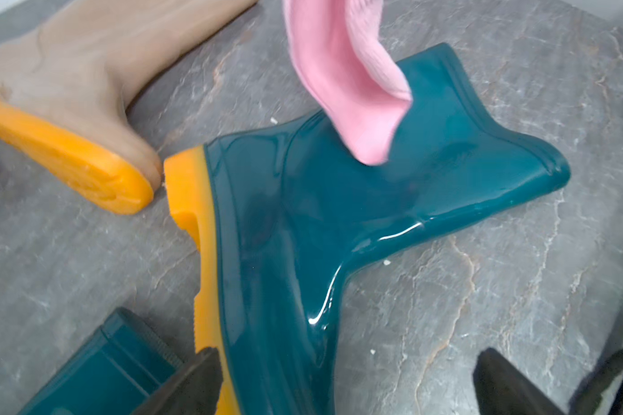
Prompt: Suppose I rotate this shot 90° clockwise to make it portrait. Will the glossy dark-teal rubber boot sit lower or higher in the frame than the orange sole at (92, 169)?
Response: Lower.

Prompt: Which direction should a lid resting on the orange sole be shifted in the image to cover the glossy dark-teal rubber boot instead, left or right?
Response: Right.

